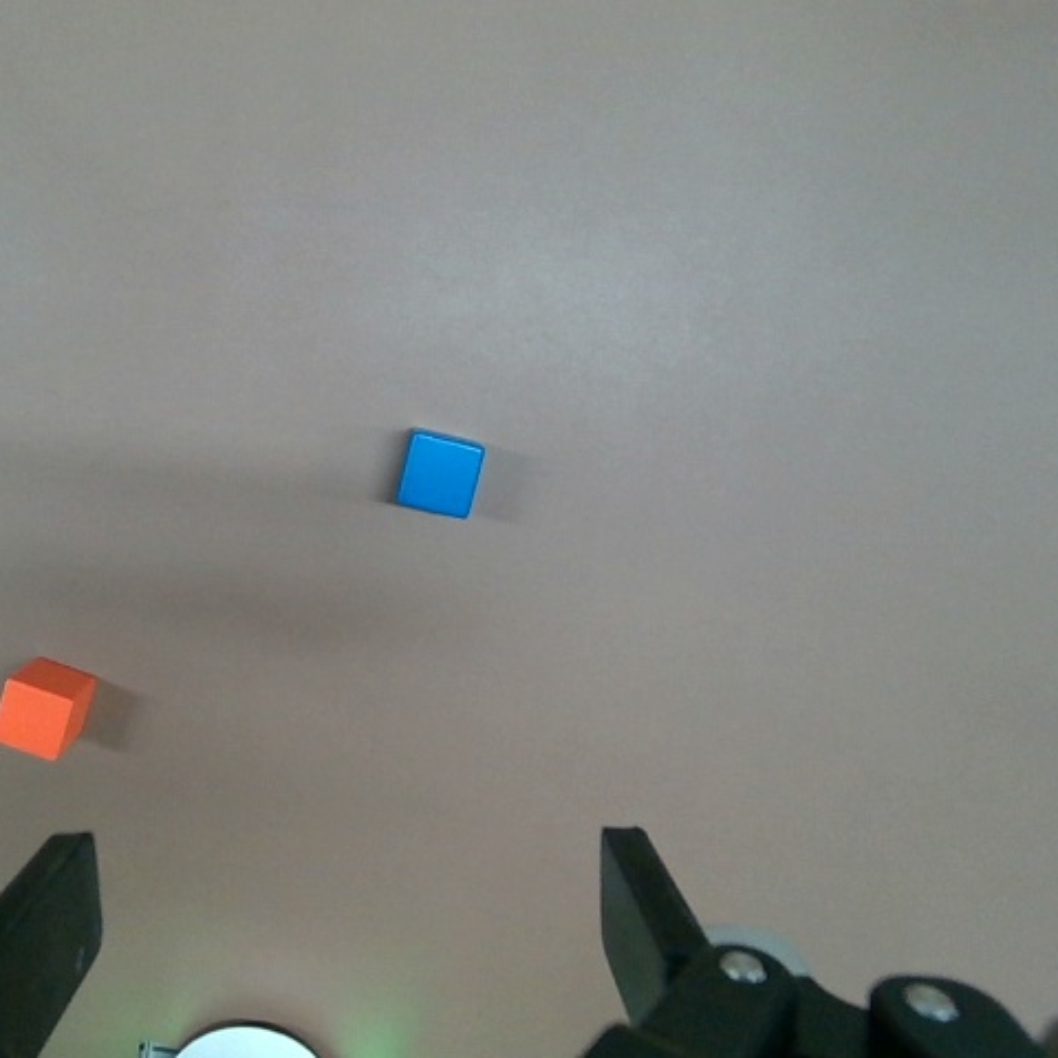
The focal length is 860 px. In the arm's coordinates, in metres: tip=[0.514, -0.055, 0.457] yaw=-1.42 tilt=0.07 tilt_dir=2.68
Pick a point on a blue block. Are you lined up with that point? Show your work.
Blue block: at (441, 472)
Where the gripper would land: (409, 512)
Gap right in the picture ~ 0.022 m
Gap up in the picture ~ 0.027 m
Picture right, in the arm's axes = (cos(yaw), sin(yaw)) = (cos(-1.42), sin(-1.42)) = (0.150, -0.989)
Picture up, in the arm's axes = (-sin(yaw), cos(yaw)) = (0.989, 0.150)
Move = gap right * picture right + gap up * picture up = 0.022 * (0.150, -0.989) + 0.027 * (0.989, 0.150) = (0.030, -0.018) m
Target = tip + move = (0.514, -0.055) + (0.030, -0.018) = (0.544, -0.073) m
Distance to move = sqrt(0.030**2 + (-0.018)**2) = 0.035 m
Lined up (within 0.02 m)? 0.035 >= 0.02, so no
